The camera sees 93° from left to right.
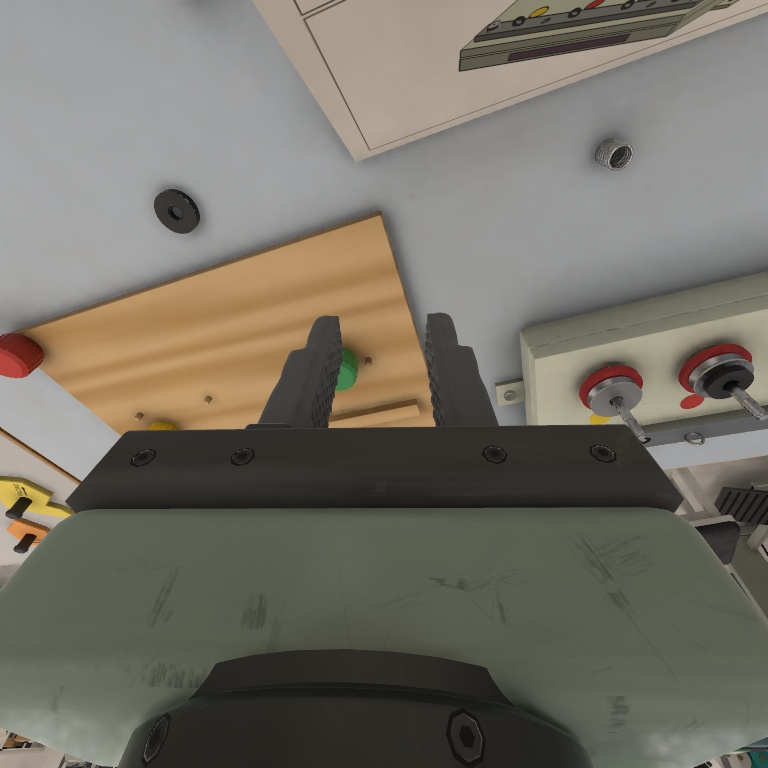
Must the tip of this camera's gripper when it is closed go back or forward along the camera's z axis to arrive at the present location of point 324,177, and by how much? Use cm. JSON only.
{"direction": "forward", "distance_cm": 3.6}

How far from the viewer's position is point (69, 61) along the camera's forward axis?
6.64 inches

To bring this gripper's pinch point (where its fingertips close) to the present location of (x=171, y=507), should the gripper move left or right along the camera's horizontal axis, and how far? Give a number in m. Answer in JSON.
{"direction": "left", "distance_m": 0.039}

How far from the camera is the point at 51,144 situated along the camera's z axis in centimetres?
19.1

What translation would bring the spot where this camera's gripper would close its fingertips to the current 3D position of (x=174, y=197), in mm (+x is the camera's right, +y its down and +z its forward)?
(-117, -82, 40)

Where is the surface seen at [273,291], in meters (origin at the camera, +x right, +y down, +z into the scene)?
(-0.072, -0.060, 0.235)

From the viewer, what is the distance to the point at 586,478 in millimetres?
66

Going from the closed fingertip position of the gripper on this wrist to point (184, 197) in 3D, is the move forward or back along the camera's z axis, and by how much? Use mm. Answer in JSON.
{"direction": "forward", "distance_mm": 40}

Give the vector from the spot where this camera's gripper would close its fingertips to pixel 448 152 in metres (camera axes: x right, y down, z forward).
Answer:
(0.034, -0.099, 0.027)

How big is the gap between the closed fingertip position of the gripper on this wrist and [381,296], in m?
0.081

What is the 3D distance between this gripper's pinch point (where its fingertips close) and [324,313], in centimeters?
9.5

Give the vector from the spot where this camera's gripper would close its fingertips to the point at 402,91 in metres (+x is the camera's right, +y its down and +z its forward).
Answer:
(0.007, -0.090, -0.023)

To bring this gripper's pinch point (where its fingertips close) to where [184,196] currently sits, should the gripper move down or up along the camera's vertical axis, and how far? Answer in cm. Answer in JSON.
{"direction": "up", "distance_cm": 8.3}

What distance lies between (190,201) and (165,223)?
0.021 meters

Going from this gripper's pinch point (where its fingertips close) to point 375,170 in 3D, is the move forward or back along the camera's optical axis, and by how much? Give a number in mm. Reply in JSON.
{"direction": "forward", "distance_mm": 33}

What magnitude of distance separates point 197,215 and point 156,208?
2.2 cm

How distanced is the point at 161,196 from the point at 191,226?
0.064 feet

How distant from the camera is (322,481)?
0.221 feet

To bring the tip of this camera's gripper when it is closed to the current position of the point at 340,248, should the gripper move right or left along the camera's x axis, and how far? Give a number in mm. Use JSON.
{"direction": "left", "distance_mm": 26}

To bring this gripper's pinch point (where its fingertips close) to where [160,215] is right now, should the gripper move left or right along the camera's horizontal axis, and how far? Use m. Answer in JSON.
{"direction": "left", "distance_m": 0.129}
